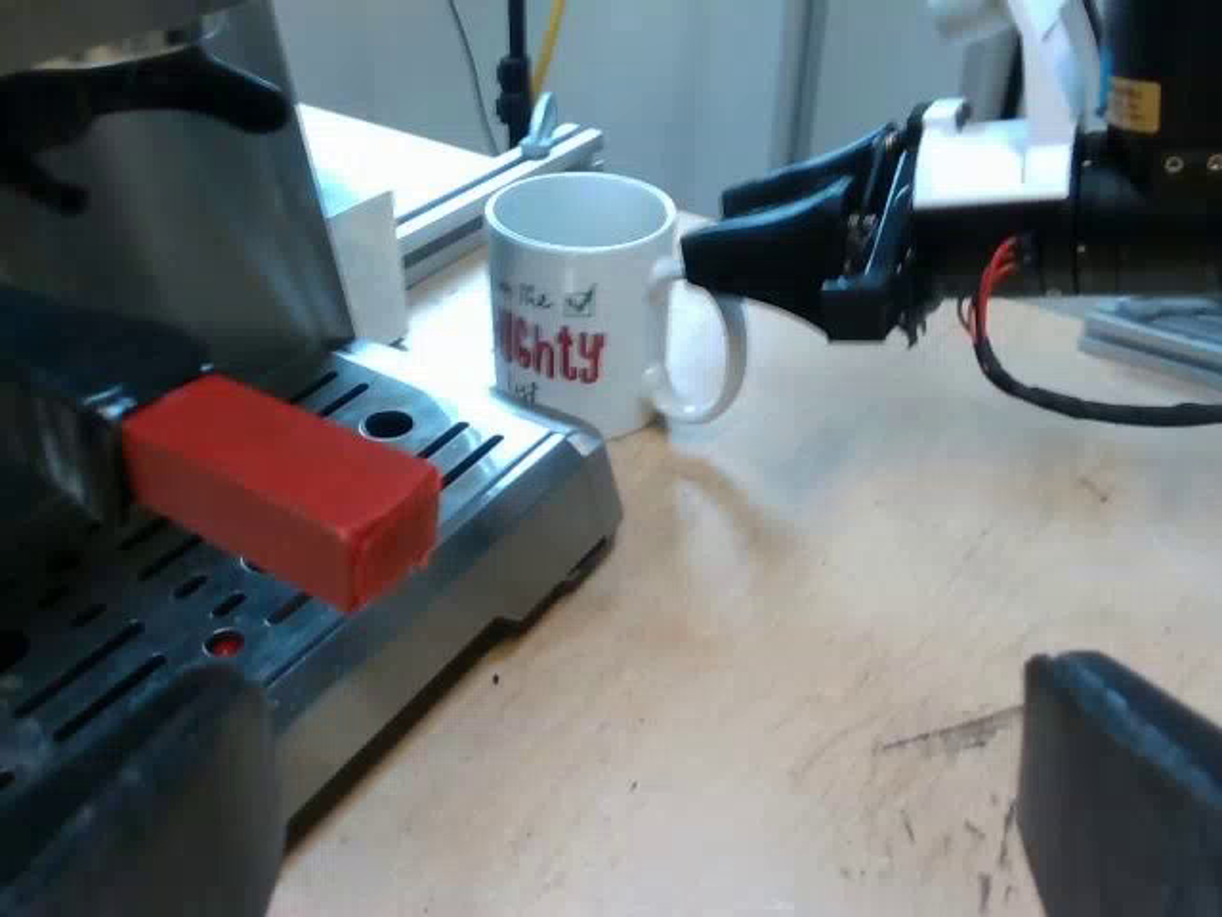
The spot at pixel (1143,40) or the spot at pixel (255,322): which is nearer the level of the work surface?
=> the spot at pixel (255,322)
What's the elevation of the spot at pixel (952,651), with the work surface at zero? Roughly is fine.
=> ~0 centimeters
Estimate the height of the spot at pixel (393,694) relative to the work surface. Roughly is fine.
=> ~3 centimeters
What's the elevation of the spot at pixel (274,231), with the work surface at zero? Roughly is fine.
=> ~11 centimeters
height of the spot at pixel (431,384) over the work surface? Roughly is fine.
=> ~6 centimeters
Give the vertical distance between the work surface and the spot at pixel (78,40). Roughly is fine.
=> ~23 centimeters
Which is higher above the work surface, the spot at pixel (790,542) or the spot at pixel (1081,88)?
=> the spot at pixel (1081,88)
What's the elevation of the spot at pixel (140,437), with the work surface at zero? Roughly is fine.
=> ~19 centimeters
